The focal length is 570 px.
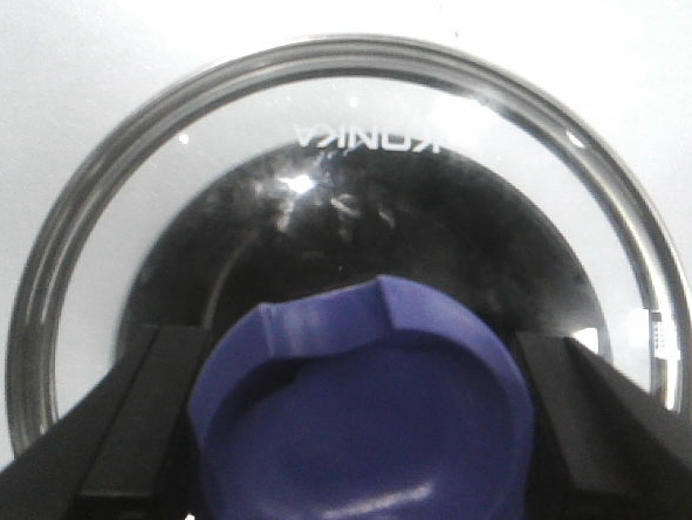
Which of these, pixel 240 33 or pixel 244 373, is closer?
pixel 244 373

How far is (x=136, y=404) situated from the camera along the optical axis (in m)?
0.087

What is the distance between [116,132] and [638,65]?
0.245 metres

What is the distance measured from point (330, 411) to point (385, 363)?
1.1cm

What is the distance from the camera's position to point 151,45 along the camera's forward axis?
11.18 inches

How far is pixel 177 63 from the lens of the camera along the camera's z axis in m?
0.284

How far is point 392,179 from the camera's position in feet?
0.630

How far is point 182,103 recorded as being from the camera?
212 mm

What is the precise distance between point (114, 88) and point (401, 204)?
174 millimetres

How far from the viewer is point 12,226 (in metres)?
0.285

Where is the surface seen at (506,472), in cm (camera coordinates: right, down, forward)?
(2.4, 3.2, 8.7)

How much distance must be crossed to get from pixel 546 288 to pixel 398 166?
65 mm

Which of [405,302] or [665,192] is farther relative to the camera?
[665,192]

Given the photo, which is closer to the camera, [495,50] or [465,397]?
[465,397]

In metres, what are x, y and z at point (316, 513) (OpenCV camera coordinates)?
(-0.004, 0.038, 0.087)

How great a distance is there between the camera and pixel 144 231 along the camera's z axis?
24.2 cm

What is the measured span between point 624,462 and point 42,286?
0.192 meters

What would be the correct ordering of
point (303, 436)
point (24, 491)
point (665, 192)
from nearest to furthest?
point (24, 491)
point (303, 436)
point (665, 192)

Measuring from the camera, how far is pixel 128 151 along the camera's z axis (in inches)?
8.14

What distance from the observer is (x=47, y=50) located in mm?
284

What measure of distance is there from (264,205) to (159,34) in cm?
14.5

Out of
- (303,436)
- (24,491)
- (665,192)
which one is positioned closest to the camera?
(24,491)

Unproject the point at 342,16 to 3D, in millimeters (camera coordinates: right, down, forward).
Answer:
(-2, -121, 283)
